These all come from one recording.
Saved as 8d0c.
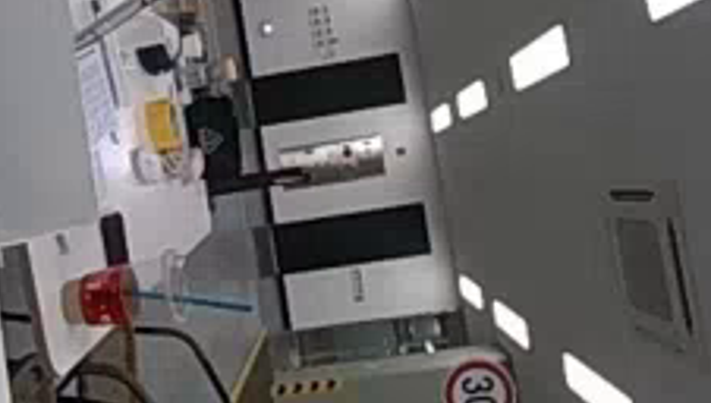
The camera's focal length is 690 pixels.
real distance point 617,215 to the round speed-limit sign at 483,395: 138 cm
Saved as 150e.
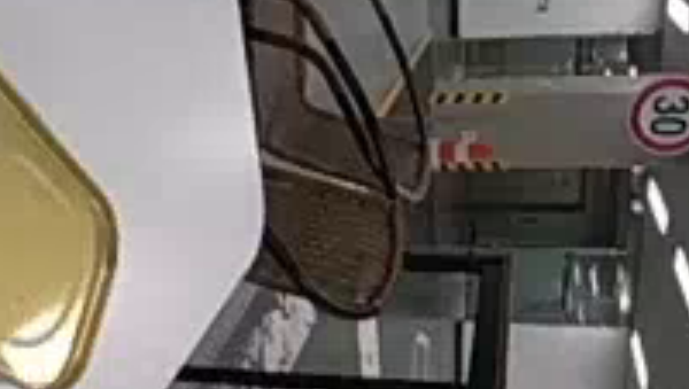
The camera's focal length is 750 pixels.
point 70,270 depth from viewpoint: 19 cm
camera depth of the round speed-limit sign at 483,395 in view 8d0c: 454 cm
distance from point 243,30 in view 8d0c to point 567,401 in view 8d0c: 485 cm
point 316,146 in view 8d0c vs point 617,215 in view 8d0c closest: Point 617,215 in view 8d0c
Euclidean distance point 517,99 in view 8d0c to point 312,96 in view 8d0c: 280 cm
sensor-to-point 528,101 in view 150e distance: 613 cm
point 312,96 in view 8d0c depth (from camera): 768 cm
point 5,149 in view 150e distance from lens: 17 cm
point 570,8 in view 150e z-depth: 794 cm
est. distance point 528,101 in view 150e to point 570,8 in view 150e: 231 cm
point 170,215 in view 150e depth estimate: 35 cm
